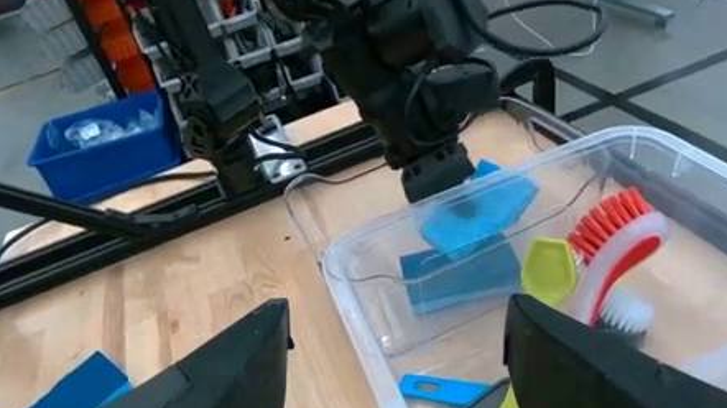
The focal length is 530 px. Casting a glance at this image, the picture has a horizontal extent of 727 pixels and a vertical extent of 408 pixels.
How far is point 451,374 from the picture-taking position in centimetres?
42.9

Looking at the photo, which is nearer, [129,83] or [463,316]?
[463,316]

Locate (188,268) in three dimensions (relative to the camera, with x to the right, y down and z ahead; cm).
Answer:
(-20.6, 7.6, 61.2)

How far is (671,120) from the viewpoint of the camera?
6.867 feet

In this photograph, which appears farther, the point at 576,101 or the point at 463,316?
the point at 576,101

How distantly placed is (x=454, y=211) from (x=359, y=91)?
0.431 feet

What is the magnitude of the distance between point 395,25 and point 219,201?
381 mm

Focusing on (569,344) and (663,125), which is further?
(663,125)

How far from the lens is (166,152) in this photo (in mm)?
2106

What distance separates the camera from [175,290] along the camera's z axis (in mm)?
587

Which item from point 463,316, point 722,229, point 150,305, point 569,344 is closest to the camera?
point 569,344

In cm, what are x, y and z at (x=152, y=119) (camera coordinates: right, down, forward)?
(-88.9, -35.5, 220.8)

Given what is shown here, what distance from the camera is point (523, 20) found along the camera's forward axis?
3.15 m

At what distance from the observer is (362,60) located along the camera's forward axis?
0.42 meters

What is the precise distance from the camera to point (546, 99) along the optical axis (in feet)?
2.50

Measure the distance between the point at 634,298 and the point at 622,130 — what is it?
12.8cm

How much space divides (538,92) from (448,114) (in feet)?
1.17

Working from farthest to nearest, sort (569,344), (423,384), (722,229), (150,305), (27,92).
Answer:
(27,92) → (150,305) → (423,384) → (722,229) → (569,344)

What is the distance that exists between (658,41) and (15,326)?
2867 mm

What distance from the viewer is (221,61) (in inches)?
23.31

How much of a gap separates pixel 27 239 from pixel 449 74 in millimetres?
629

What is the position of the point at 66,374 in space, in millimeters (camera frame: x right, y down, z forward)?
(-302, 173, 517)

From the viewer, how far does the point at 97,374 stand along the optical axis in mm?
491
